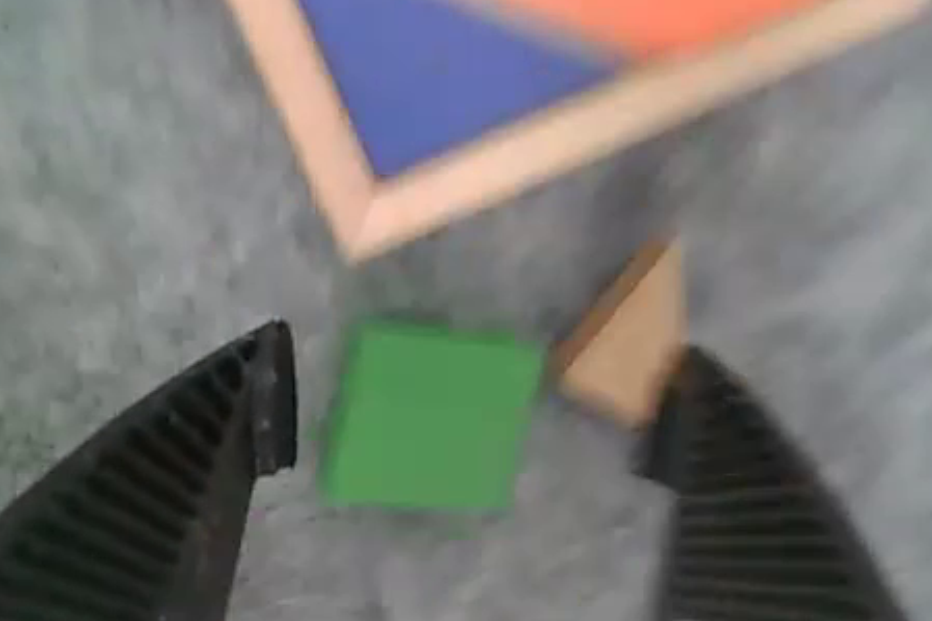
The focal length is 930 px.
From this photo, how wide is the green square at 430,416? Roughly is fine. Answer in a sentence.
It measures about 0.04 metres.

